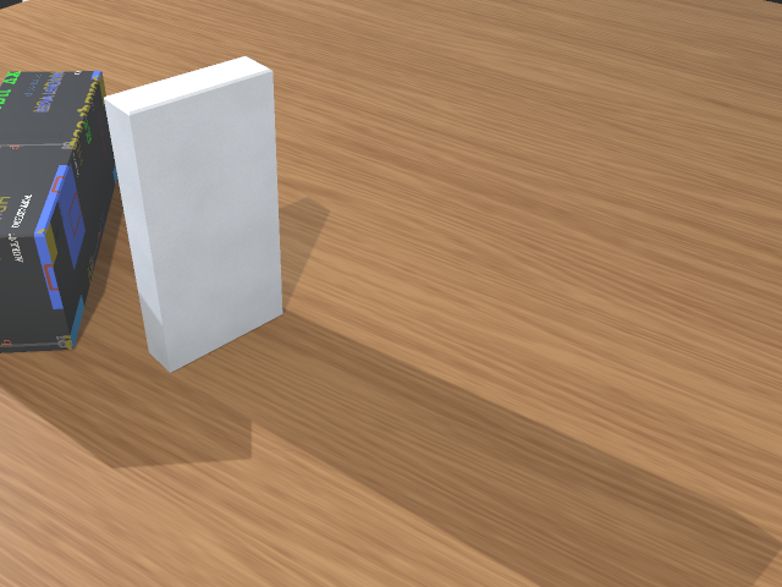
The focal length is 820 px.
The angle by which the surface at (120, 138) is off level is 90°.
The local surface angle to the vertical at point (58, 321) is 0°.
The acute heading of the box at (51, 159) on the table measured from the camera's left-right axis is 83°.
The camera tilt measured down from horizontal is 38°.
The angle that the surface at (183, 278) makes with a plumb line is 0°.
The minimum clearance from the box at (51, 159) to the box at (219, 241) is 0.03 m.
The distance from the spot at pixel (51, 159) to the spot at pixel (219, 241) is 0.09 m.
